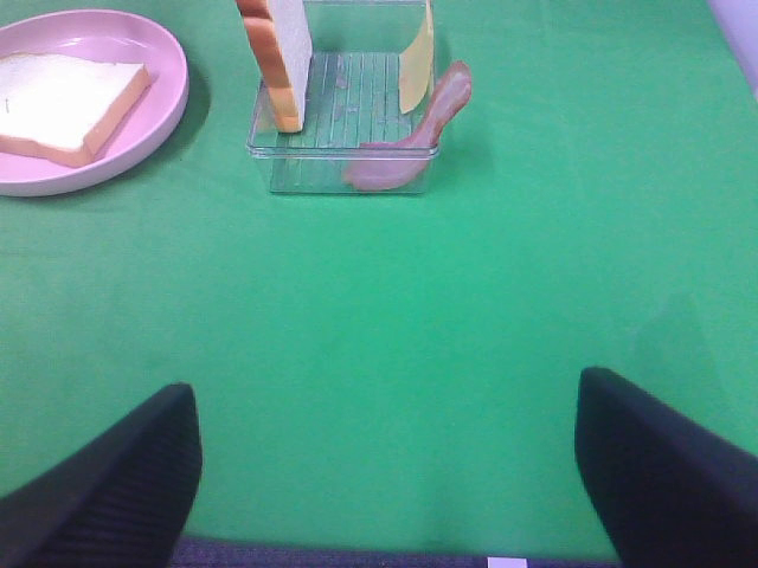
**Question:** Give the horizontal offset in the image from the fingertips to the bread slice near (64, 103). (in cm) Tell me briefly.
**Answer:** Best guess: 23.2 centimeters to the left.

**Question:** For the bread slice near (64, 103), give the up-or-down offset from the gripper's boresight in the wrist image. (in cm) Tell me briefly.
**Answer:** Nudge it 2.3 centimeters up.

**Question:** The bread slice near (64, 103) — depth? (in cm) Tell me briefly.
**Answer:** 45.7 centimeters or so.

